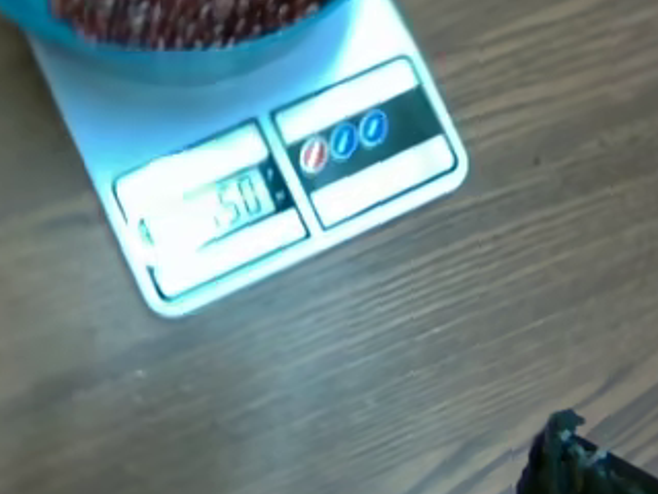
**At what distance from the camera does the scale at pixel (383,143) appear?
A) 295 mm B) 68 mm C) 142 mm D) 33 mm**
A

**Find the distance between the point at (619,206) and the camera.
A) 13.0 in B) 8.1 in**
A

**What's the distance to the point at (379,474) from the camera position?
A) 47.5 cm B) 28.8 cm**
B

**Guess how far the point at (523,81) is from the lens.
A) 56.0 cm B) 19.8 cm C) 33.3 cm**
C

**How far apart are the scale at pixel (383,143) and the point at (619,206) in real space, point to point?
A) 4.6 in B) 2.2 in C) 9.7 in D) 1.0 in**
A

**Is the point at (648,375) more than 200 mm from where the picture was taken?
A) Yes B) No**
A

